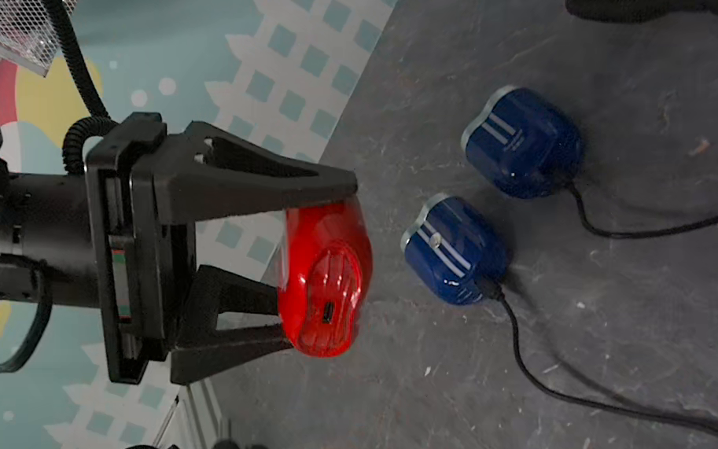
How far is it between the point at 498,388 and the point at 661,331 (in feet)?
0.289

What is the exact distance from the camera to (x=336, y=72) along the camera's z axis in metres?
0.712

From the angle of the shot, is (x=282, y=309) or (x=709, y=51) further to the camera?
(x=709, y=51)

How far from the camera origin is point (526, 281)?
357 mm

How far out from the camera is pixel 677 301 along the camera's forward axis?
0.954 feet

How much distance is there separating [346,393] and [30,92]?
1.534 ft

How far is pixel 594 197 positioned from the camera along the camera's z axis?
344mm

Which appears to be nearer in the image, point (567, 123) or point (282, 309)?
point (282, 309)

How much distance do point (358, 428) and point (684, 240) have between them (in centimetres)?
23.6

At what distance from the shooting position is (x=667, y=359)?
0.933ft

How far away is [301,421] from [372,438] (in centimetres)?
9.8

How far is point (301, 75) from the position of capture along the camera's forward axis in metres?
0.690

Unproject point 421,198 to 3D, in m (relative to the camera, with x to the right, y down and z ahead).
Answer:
(0.045, -0.021, 0.463)

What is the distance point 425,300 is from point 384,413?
3.20 inches

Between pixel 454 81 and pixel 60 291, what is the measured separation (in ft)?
1.253

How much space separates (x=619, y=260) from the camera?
0.319 meters

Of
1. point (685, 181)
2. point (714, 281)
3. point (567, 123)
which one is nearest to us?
point (714, 281)

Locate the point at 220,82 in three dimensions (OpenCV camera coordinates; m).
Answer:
(-0.177, -0.169, 0.645)

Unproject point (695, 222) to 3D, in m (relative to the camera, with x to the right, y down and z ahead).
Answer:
(0.141, -0.002, 0.282)

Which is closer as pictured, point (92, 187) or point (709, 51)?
point (92, 187)

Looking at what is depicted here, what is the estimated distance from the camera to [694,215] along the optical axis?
0.300 meters

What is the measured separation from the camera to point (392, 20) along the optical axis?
637 millimetres

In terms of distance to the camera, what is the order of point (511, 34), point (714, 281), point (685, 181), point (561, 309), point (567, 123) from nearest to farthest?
1. point (714, 281)
2. point (685, 181)
3. point (561, 309)
4. point (567, 123)
5. point (511, 34)
